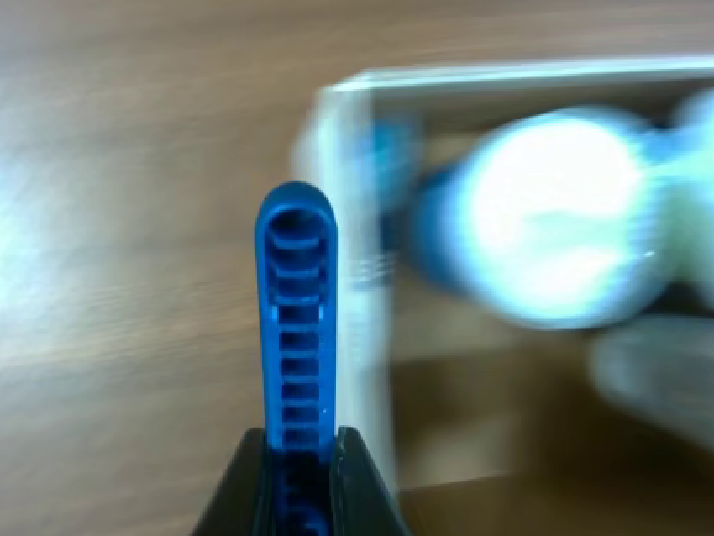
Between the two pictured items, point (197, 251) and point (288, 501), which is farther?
point (197, 251)

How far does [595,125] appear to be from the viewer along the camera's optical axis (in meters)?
0.204

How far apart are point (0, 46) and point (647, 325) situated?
32.5 cm

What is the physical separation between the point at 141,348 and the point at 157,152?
0.094 metres

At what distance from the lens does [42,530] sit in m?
0.248

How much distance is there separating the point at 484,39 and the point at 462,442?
20.7cm

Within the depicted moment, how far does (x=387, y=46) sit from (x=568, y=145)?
11.3 cm

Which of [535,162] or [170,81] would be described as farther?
[170,81]

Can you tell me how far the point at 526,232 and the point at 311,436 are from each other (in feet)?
0.467

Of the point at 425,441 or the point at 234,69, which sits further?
the point at 425,441

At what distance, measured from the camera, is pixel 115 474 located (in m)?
0.254

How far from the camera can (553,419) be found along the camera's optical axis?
30.0cm

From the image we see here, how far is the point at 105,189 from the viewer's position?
24.6cm

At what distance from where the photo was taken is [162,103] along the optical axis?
0.819 ft

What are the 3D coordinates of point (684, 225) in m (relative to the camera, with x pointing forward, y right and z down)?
(0.206, 0.117, -0.015)

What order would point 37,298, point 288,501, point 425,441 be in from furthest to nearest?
1. point 425,441
2. point 37,298
3. point 288,501

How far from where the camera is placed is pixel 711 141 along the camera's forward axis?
196mm

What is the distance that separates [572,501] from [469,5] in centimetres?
25.1

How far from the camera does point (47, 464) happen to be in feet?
0.811

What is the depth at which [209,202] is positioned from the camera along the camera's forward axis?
25.7cm

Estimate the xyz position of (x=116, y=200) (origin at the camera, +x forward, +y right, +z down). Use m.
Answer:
(0.248, -0.114, -0.032)

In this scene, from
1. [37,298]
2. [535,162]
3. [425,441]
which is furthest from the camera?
[425,441]

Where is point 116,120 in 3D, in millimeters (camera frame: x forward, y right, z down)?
(246, -113, -69)
